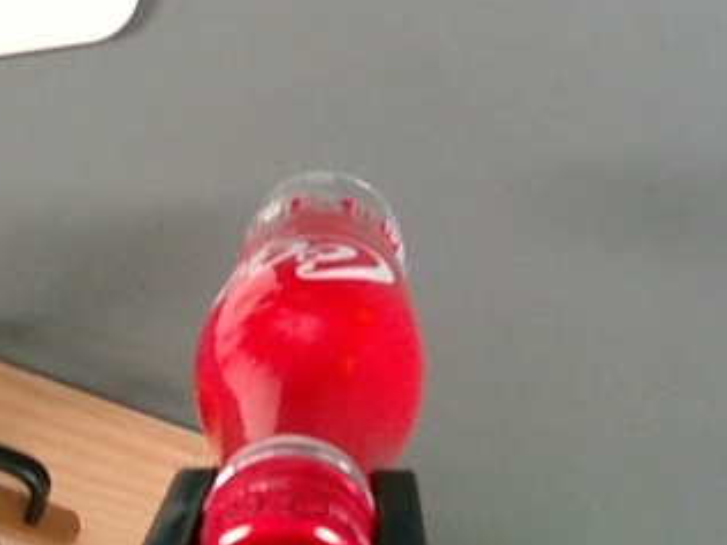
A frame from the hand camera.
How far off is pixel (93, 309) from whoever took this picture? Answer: Estimated at 55.7cm.
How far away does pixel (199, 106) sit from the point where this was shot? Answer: Roughly 50.7cm.
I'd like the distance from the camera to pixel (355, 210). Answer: Maybe 26.4cm.
